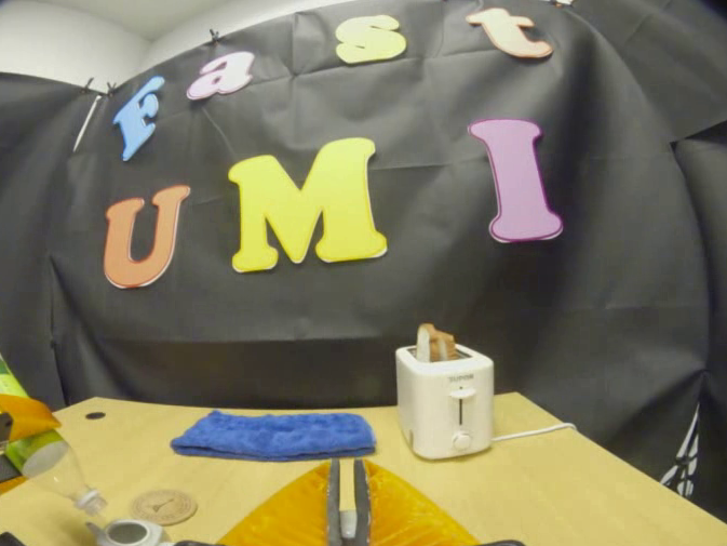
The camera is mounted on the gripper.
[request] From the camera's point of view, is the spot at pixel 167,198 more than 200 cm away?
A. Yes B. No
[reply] B. No
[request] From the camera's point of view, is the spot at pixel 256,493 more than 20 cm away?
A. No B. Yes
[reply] B. Yes
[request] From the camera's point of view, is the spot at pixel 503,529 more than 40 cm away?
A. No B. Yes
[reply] A. No
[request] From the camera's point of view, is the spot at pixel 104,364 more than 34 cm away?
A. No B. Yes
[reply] B. Yes
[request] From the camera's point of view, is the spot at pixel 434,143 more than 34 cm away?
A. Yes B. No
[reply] A. Yes
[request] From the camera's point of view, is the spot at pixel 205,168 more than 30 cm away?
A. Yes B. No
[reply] A. Yes
